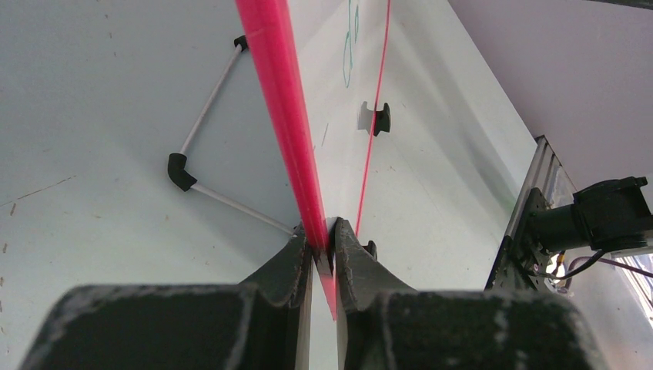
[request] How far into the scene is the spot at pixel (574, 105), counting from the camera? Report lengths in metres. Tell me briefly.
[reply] About 0.654 m.
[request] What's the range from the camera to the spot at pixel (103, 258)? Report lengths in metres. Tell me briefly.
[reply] 0.178 m from the camera.
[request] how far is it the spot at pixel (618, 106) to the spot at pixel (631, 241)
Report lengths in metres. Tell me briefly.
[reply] Straight line: 0.353 m.
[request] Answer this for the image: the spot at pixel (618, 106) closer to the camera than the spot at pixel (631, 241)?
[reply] No
